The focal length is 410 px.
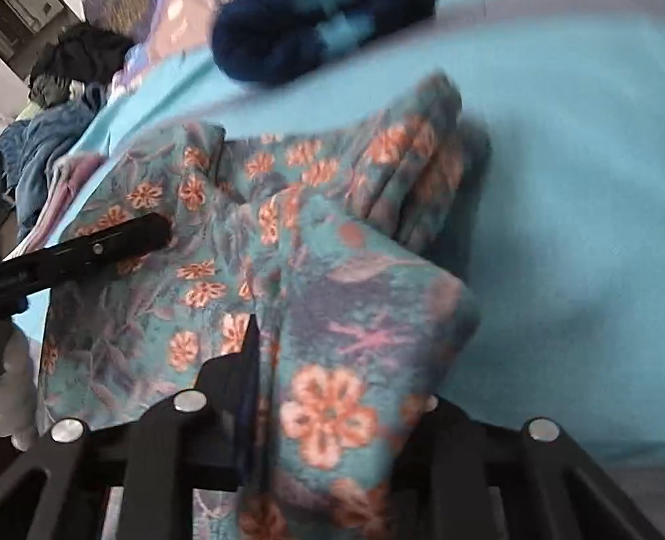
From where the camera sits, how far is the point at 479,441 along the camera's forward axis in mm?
74

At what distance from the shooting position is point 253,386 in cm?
9.6

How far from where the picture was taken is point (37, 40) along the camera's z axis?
2592mm

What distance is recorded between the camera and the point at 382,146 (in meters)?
0.147

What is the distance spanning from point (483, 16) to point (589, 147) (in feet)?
0.594

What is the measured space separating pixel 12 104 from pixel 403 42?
3.431 m

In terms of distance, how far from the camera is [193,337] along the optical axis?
0.159 metres

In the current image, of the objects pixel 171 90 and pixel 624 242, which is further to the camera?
pixel 171 90

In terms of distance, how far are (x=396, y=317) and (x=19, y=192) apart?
46.75 inches

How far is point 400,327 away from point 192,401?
47mm

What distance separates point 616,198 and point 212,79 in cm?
66.8

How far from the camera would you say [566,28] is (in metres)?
0.196

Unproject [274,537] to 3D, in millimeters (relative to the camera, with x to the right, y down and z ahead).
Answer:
(-12, 65, 82)

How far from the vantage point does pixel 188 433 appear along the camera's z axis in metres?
0.075

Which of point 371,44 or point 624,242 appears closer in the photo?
point 624,242

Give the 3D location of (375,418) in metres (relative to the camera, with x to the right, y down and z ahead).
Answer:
(0.009, 0.030, 0.078)

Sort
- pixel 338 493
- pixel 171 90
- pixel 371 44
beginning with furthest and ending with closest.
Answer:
pixel 171 90 > pixel 371 44 > pixel 338 493

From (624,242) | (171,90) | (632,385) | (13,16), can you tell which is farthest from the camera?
(13,16)

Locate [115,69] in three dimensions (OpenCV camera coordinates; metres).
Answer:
(-0.684, -0.621, 1.036)

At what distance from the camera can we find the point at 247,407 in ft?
0.289

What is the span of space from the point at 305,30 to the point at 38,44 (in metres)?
4.022

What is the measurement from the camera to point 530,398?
116mm

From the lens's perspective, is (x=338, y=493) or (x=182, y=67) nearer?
(x=338, y=493)
